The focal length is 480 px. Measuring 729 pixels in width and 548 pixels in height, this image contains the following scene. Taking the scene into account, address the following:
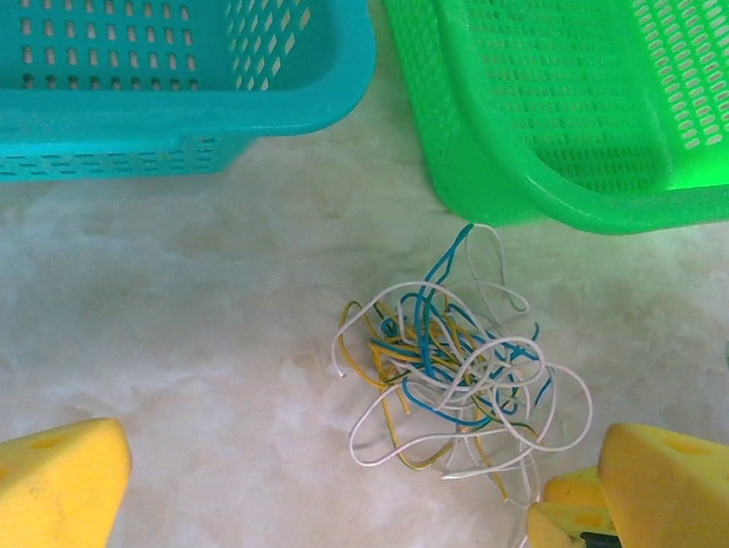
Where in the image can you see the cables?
(452,365)

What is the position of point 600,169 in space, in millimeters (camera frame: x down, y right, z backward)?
(-69, 157, -313)

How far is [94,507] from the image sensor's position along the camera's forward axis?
0.084 m

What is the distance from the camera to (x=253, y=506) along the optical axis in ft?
0.655

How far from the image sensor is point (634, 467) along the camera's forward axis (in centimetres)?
8.5

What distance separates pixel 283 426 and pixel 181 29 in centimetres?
20.5

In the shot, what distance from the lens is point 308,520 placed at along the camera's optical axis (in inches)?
8.07

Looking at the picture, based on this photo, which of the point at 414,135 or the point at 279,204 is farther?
the point at 414,135

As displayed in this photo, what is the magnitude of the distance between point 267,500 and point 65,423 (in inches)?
3.45

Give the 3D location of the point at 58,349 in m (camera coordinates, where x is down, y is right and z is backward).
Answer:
(0.031, -0.125, -0.191)

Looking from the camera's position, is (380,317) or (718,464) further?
(380,317)

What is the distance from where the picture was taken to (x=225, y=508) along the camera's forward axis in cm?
19.6

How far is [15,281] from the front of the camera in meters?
0.192

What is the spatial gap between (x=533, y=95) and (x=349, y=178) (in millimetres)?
147

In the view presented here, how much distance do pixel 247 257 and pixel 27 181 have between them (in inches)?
3.82

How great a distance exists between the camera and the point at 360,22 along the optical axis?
5.93 inches

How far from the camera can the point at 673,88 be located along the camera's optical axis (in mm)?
333

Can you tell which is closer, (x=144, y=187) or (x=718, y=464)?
(x=718, y=464)
